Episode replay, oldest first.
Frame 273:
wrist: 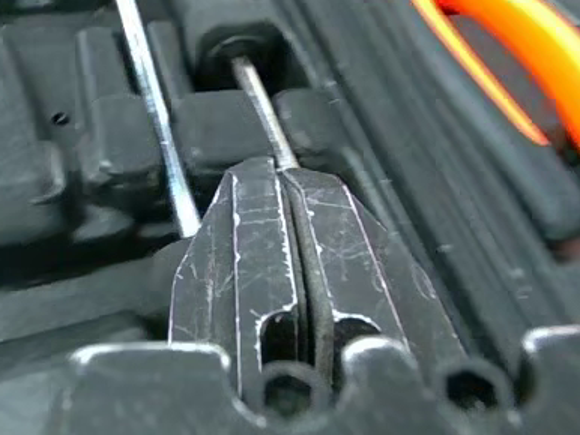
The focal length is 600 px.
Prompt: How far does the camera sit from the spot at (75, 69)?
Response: 5.1 inches

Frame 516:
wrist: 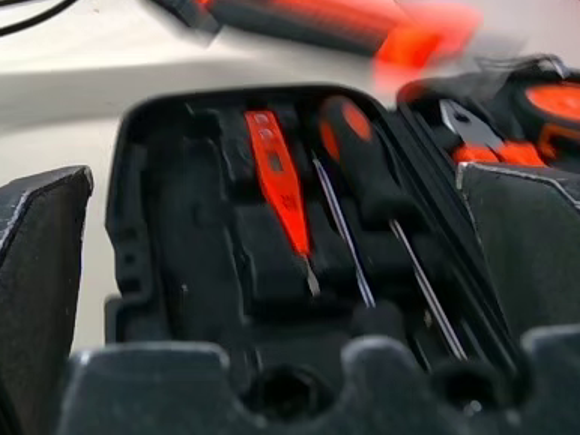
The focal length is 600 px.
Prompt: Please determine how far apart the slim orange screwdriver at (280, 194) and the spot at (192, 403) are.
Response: 8.7 inches

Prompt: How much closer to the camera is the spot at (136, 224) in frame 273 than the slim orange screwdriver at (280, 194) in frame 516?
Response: 5.8 inches

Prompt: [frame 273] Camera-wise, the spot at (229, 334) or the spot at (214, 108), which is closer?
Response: the spot at (229, 334)

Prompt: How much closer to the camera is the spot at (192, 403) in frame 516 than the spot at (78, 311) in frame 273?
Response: 2.7 inches

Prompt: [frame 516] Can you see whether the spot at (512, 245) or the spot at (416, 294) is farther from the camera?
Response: the spot at (416, 294)

